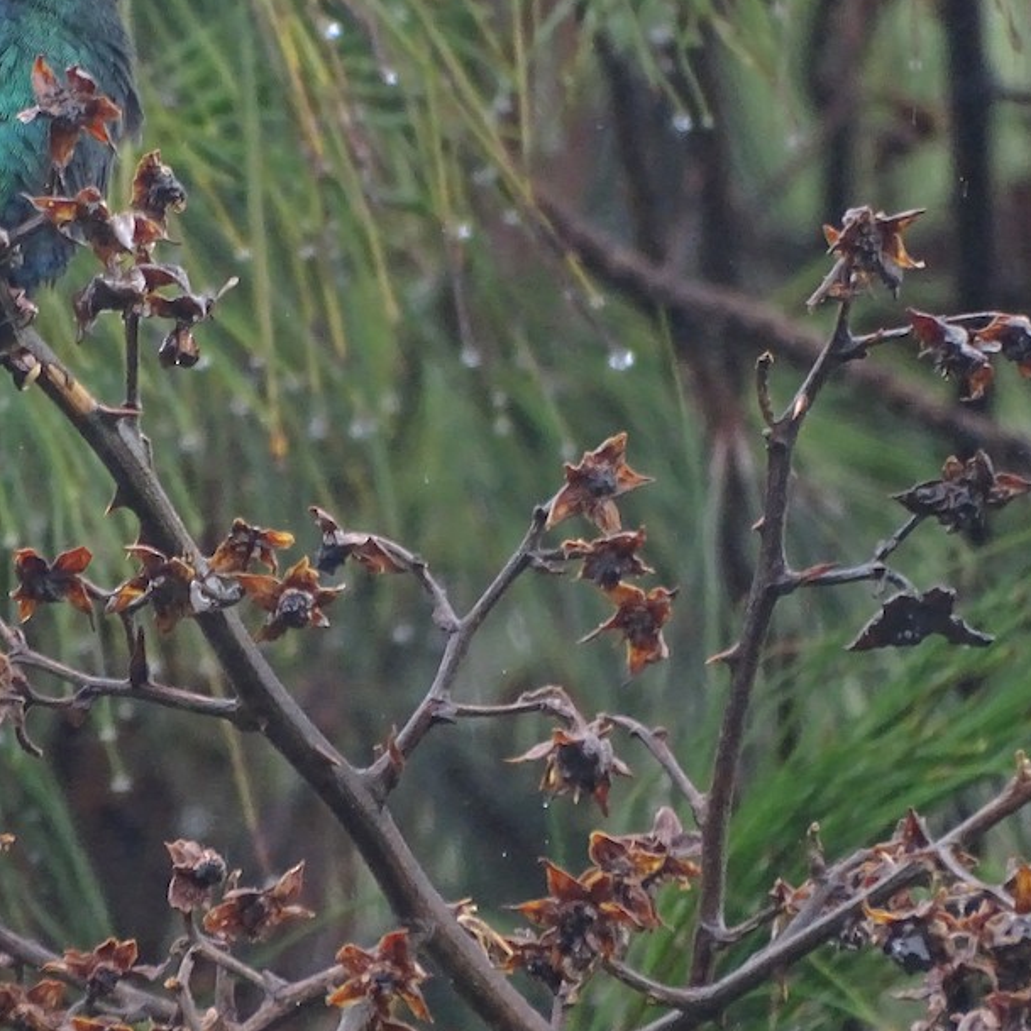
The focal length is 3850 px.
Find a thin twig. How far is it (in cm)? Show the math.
Pixel: (752, 642)
Edges: (691, 977), (843, 300)
Size in pixels = √((843 − 691)² + (977 − 300)²) = 694 px
Physical size ≈ 10.1 cm
Depth = focal length × physical size / size in pixels = 3850 × 10.1 / 694 = 56.0 cm
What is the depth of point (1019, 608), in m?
0.80
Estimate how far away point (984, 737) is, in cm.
74.3
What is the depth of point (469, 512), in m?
1.02
